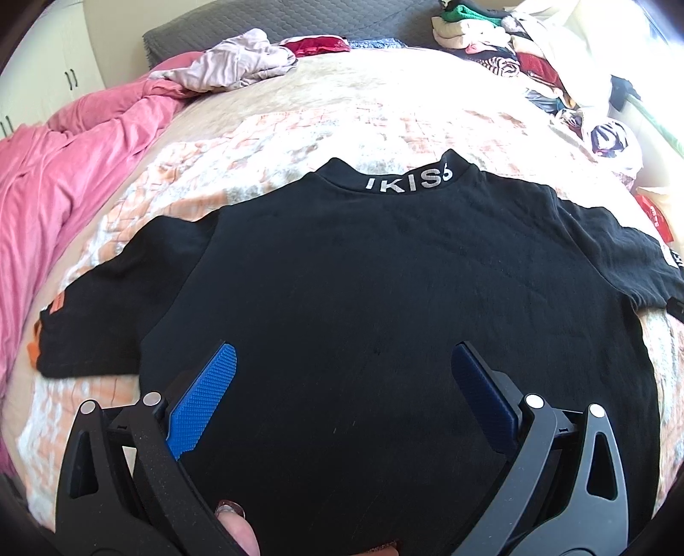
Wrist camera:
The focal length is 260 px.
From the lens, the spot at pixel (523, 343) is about 0.139 meters away.
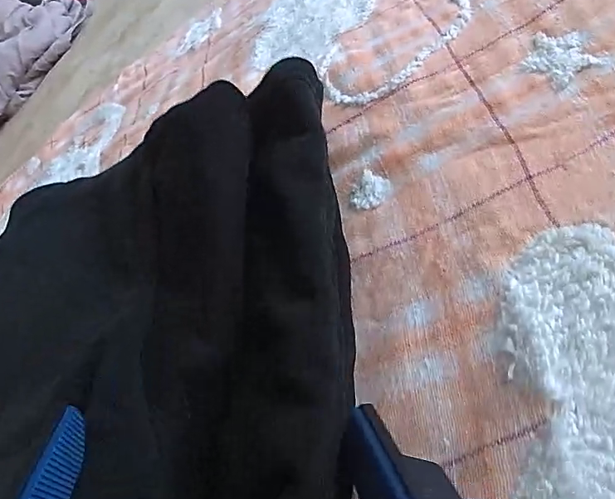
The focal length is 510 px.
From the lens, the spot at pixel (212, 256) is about 0.149 meters away.
